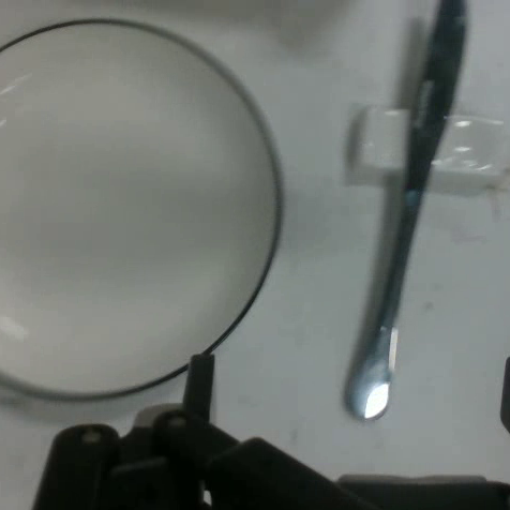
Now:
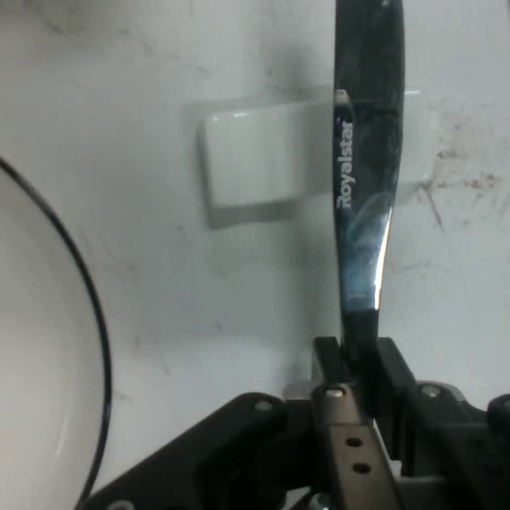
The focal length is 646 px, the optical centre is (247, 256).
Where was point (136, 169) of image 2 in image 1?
[311, 135]
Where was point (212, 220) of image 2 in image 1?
[349, 179]
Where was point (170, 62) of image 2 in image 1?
[348, 76]
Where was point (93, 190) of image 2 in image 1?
[282, 141]
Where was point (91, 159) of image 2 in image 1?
[285, 122]
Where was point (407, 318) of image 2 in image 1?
[464, 271]
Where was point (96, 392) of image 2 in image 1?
[252, 268]
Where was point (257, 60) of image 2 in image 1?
[402, 87]
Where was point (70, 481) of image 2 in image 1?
[220, 322]
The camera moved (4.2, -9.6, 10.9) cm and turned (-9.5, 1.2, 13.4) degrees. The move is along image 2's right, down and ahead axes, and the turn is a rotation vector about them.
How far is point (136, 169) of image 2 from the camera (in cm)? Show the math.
In image 1: (311, 135)
Lens distortion: small
Corrected for the turn = (311, 135) rotated by (9.5, -1.2, -13.4) degrees = (256, 10)
Disparity in y = 10 - 169 = -159 px
Pixels from centre = 10 - 256 = -246 px
Depth = (focal length * move down - pixels from centre * move ahead) / disparity = (646 * (-9.6) - (-246) * 10.9) / (-159) = (-6201.6 - (-2681.4)) / (-159) = -3520.2 / (-159) = 22.1 cm
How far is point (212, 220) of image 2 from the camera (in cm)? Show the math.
In image 1: (349, 179)
Lens distortion: small
Corrected for the turn = (349, 179) rotated by (9.5, -1.2, -13.4) degrees = (305, 47)
Disparity in y = 47 - 220 = -173 px
Pixels from centre = 47 - 256 = -209 px
Depth = (focal length * move down - pixels from centre * move ahead) / disparity = (646 * (-9.6) - (-209) * 10.9) / (-173) = (-6201.6 - (-2278.1)) / (-173) = -3923.5 / (-173) = 22.7 cm
